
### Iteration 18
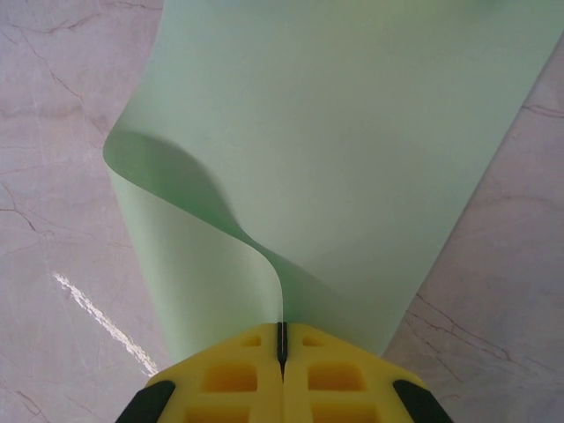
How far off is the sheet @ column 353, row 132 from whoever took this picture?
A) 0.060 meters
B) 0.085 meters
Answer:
B
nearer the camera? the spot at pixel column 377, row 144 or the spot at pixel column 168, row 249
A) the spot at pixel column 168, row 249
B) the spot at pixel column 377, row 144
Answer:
B
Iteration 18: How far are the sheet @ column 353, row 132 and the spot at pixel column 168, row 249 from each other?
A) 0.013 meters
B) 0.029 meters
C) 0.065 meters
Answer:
C

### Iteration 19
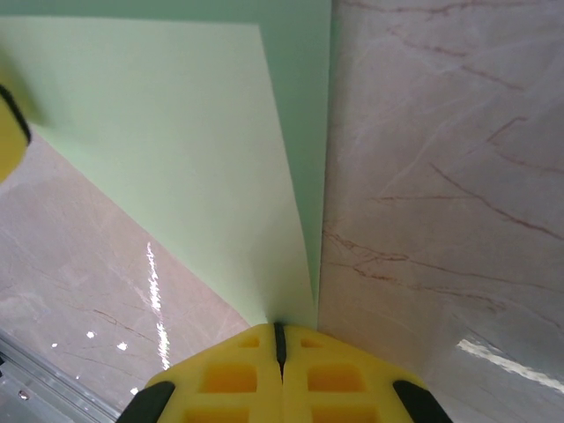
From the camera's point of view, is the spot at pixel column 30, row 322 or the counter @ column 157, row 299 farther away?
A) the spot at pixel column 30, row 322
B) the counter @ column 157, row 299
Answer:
A
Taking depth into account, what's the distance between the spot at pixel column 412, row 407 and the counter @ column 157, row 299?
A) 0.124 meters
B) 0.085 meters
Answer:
B
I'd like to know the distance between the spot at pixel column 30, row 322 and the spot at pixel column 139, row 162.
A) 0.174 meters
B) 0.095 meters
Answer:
A

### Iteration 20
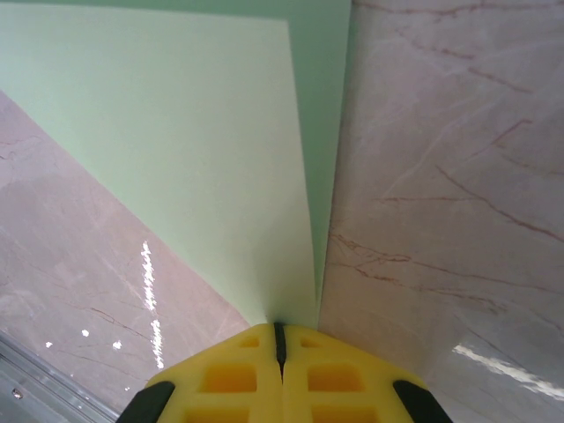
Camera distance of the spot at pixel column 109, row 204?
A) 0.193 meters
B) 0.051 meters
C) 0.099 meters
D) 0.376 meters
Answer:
C
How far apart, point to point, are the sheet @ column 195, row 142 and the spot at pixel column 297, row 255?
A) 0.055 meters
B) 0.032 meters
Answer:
B
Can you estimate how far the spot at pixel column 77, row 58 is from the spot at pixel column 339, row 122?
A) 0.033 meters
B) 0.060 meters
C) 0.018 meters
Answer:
B
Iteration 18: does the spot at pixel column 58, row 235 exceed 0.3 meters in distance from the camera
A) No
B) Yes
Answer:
A
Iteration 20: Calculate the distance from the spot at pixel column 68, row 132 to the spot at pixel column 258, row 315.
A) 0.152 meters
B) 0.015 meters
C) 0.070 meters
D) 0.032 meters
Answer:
C

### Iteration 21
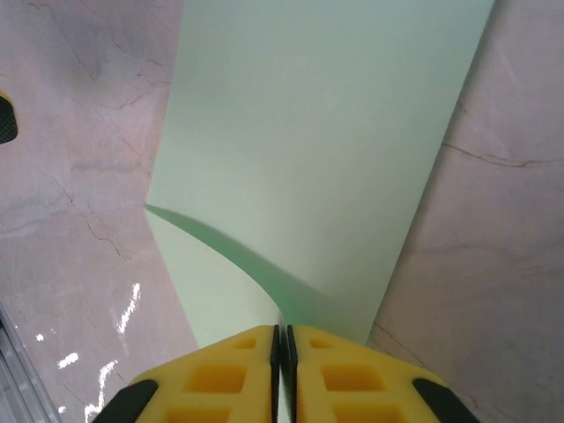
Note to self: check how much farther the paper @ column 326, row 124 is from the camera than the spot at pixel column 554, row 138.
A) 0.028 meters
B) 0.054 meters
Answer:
A

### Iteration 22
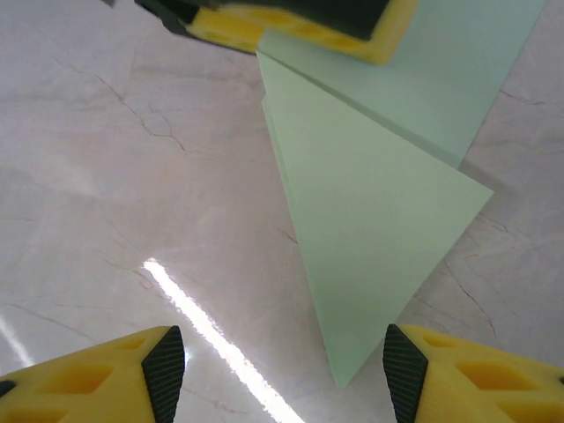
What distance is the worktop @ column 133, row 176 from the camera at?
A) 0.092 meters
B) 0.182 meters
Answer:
B
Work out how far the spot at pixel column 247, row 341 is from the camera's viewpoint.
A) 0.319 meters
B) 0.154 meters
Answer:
B
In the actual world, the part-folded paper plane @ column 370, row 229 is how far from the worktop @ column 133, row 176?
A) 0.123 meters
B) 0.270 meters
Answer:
A
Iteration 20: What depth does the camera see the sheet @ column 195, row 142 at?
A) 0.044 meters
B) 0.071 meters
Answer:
B
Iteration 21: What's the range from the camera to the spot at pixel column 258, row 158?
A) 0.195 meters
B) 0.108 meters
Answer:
B
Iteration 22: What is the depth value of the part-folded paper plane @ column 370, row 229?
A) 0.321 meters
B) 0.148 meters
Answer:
B
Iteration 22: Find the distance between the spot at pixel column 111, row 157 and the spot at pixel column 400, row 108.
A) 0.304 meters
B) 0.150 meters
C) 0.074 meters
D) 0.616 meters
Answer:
B
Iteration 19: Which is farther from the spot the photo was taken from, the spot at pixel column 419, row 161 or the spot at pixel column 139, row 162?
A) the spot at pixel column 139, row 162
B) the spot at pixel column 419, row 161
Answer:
A
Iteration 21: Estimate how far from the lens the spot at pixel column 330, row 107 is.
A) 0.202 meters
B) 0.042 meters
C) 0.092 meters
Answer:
C
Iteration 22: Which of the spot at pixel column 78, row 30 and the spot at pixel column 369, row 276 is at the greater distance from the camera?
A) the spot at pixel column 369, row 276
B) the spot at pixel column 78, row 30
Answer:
B
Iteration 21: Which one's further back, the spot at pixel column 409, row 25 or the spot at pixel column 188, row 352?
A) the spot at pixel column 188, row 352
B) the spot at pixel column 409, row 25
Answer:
A
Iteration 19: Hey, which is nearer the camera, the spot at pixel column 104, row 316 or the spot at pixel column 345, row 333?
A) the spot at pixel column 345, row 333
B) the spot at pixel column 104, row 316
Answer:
A
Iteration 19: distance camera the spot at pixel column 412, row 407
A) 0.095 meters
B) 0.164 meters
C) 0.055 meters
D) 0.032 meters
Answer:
C
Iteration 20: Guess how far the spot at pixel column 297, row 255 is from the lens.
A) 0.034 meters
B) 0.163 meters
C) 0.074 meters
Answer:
C
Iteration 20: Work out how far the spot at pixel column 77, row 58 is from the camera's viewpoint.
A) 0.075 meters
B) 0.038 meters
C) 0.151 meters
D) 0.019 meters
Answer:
A
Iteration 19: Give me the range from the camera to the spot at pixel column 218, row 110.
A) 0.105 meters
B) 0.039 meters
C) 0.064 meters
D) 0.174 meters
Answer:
C
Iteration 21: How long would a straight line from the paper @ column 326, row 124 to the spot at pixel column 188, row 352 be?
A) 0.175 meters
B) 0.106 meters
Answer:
B
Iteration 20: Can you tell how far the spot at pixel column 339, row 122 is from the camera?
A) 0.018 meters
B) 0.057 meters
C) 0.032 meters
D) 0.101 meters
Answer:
B
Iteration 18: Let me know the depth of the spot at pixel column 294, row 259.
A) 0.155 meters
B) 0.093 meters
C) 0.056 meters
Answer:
B
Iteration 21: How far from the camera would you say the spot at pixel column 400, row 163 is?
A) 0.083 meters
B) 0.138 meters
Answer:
A
